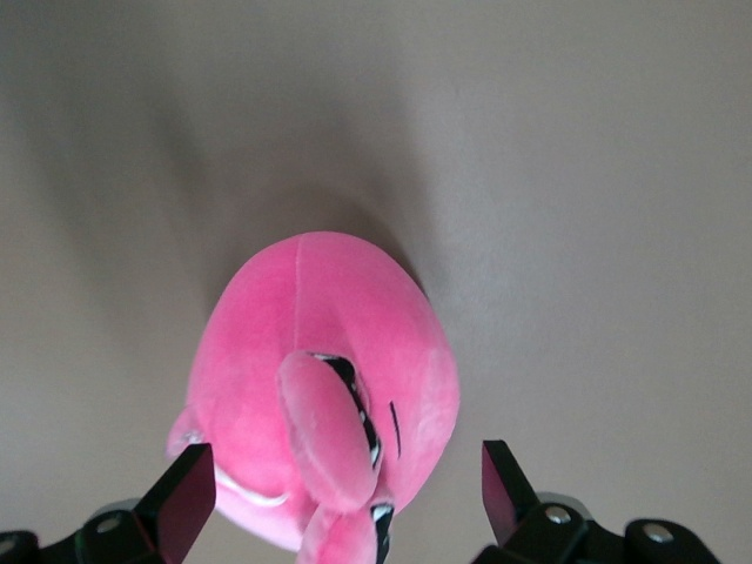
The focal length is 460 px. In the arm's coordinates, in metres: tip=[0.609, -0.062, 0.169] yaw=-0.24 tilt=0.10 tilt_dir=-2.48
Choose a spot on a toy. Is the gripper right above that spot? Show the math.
Toy: at (322, 400)
Where the gripper would land: (348, 449)
Offset right in the image: about -0.010 m
Offset up in the image: about 0.018 m
Image right, in the arm's axes = (cos(yaw), sin(yaw)) = (cos(-0.24), sin(-0.24)) = (0.971, -0.238)
Image up, in the arm's axes = (-sin(yaw), cos(yaw)) = (0.238, 0.971)
Move = offset right * image right + offset up * image up = -0.010 * (0.971, -0.238) + 0.018 * (0.238, 0.971) = (-0.005, 0.020) m
Target = tip + move = (0.609, -0.062) + (-0.005, 0.020) = (0.604, -0.042) m
Length of the move = sqrt((-0.005)^2 + 0.020^2) = 0.021 m
Lined up (within 0.02 m)? 0.021 >= 0.02, so no
